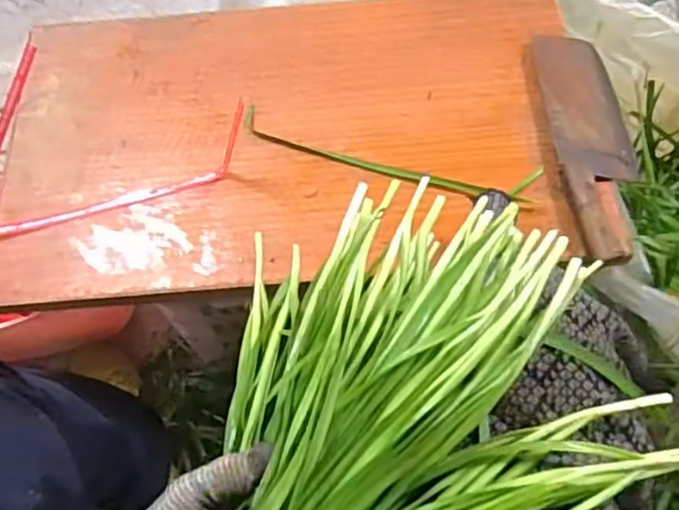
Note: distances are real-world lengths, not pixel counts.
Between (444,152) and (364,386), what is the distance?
37.8 centimetres

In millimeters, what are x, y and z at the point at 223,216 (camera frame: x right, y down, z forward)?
(-114, -38, 654)

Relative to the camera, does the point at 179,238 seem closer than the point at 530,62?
Yes

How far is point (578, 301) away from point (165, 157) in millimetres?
438

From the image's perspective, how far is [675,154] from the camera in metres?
0.93

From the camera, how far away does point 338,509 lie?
1.116 feet

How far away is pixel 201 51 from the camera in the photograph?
2.488 feet

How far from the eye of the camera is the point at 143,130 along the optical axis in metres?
0.70

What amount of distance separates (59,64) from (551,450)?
0.66 m

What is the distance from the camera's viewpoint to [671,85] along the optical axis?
2.925 feet

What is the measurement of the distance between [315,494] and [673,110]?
792 millimetres

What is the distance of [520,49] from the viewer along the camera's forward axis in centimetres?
73.8

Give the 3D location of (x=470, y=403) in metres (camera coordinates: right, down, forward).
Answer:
(0.071, 0.080, 0.357)

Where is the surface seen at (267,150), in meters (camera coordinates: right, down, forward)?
(-0.074, -0.107, 0.681)

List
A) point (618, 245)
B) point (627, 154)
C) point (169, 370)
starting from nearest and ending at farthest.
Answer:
1. point (618, 245)
2. point (627, 154)
3. point (169, 370)

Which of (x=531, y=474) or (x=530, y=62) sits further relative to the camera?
(x=530, y=62)

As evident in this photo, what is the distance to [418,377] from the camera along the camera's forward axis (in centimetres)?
36.0

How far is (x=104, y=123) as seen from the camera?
71.4 centimetres

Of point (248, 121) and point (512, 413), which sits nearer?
point (512, 413)

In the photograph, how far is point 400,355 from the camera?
0.36 meters

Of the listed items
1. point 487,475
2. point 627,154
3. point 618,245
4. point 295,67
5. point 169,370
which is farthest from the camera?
point 169,370

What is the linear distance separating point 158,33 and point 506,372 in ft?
1.96

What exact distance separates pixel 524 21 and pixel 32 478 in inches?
26.26
